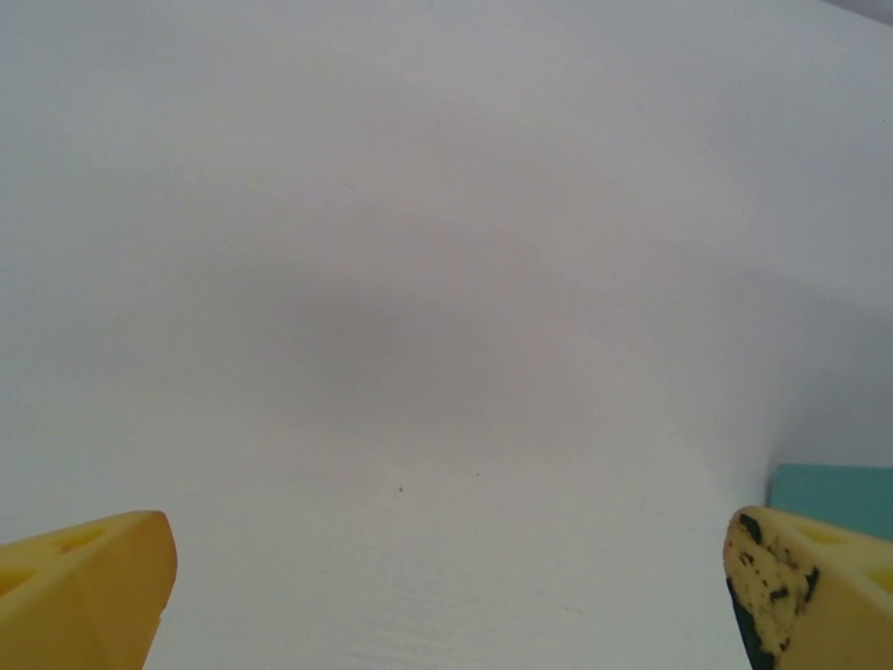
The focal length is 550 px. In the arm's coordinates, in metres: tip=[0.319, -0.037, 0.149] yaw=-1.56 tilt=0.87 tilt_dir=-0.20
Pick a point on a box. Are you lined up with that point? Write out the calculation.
Box: at (837, 489)
Where the gripper would land, going straight down: (368, 549)
Offset right in the image: about 0.202 m
Offset up in the image: about 0.026 m
Image right, in the arm's axes = (cos(yaw), sin(yaw)) = (cos(-1.56), sin(-1.56)) = (0.011, -1.000)
Image up, in the arm's axes = (-sin(yaw), cos(yaw)) = (1.000, 0.011)
Move = offset right * image right + offset up * image up = 0.202 * (0.011, -1.000) + 0.026 * (1.000, 0.011) = (0.028, -0.202) m
Target = tip + move = (0.319, -0.037) + (0.028, -0.202) = (0.347, -0.239) m
Distance to move = sqrt(0.028^2 + (-0.202)^2) = 0.204 m
Lined up (within 0.02 m)? 0.204 >= 0.02, so no
